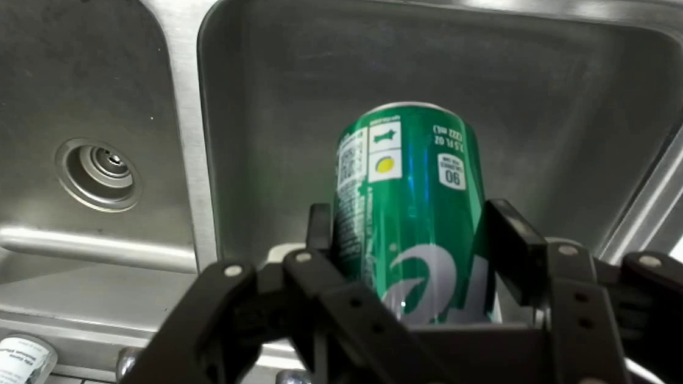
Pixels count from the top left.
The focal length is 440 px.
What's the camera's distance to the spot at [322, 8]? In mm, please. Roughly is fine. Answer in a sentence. It's 406 millimeters away.
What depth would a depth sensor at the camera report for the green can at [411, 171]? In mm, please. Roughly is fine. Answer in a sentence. It's about 146 millimeters away.
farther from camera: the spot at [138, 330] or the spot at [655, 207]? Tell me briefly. The spot at [138, 330].
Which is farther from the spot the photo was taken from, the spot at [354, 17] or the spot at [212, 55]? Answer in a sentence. The spot at [354, 17] is more distant.
